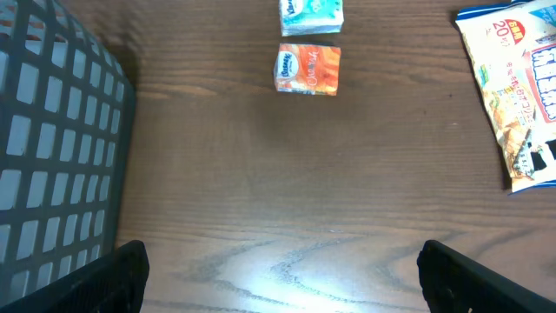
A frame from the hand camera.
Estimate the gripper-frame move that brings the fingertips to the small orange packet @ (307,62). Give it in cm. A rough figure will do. Right: 3 centimetres, up: 3 centimetres and forward: 27 centimetres
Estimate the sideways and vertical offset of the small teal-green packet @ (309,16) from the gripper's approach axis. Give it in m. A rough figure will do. Right: 0.04 metres and up: 0.07 metres
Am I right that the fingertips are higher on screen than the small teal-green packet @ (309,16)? No
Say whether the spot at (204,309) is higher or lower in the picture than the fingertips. Lower
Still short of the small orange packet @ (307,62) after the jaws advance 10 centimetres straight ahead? Yes
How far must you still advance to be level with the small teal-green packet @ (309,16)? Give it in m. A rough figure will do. 0.30 metres
